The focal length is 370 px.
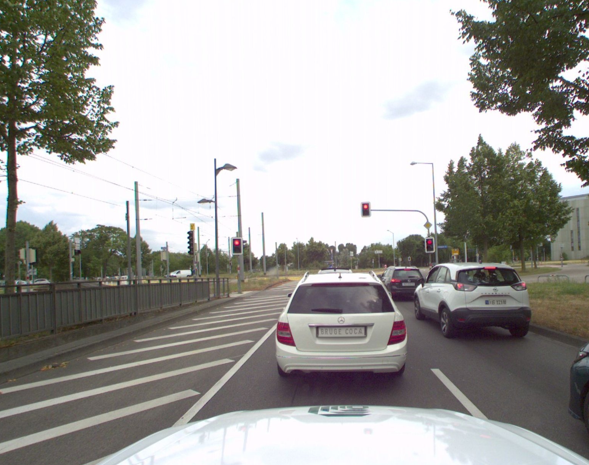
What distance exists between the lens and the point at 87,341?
7.66 meters

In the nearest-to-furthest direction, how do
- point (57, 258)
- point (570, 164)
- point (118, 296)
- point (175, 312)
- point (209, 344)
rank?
1. point (209, 344)
2. point (570, 164)
3. point (118, 296)
4. point (175, 312)
5. point (57, 258)

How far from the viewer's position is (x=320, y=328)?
433 cm

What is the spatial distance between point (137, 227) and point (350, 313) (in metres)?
30.4

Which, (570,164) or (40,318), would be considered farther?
(570,164)

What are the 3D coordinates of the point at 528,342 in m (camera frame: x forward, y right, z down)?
(6.53, 4.54, 2.09)

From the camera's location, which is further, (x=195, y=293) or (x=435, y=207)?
(x=435, y=207)

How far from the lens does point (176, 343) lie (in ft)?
25.0

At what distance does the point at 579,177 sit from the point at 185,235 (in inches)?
732

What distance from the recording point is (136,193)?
105 feet

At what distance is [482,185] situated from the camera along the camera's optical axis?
3222cm

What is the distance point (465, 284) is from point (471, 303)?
41 cm

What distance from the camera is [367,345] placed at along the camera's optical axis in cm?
420

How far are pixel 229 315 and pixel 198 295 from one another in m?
3.05

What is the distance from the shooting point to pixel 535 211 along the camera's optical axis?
33.3m

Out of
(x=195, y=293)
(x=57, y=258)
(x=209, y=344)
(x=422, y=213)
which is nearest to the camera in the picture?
(x=209, y=344)

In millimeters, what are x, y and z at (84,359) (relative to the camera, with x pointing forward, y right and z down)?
(6576, -3554, 2171)

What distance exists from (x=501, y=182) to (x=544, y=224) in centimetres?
959

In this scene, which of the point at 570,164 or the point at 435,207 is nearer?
the point at 570,164

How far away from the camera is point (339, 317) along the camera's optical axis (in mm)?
4284

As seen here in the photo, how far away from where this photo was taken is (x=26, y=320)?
6731mm

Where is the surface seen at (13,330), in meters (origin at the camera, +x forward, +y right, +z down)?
(6.46, -4.55, 1.62)

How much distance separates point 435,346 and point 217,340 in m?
4.45
